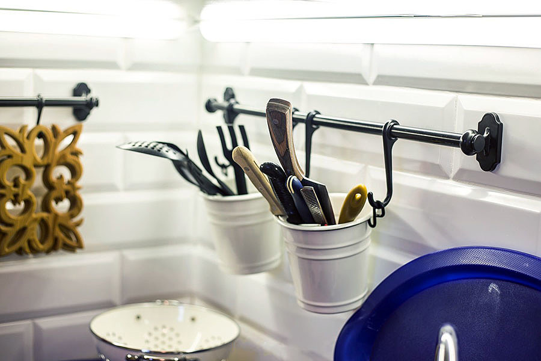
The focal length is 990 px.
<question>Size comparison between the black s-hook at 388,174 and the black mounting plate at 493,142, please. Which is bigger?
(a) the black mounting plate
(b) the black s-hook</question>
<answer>(b)</answer>
